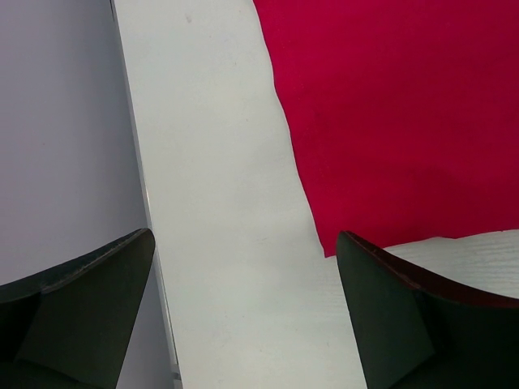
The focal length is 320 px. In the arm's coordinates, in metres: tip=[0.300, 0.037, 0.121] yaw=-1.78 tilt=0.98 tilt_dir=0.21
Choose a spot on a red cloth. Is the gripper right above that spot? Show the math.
Red cloth: at (399, 91)
Spot straight below the gripper: (322, 219)
Error right in the image ≈ 0.053 m
Error up in the image ≈ 0.088 m
Image right, in the arm's axes = (cos(yaw), sin(yaw)) = (cos(-1.78), sin(-1.78)) = (-0.208, -0.978)
Image up, in the arm's axes = (-sin(yaw), cos(yaw)) = (0.978, -0.208)
Move = error right * image right + error up * image up = 0.053 * (-0.208, -0.978) + 0.088 * (0.978, -0.208) = (0.075, -0.070) m
Target = tip + move = (0.300, 0.037) + (0.075, -0.070) = (0.375, -0.033) m
Length of the move = sqrt(0.075^2 + (-0.070)^2) = 0.103 m
Lined up (within 0.02 m)? 0.103 >= 0.02, so no
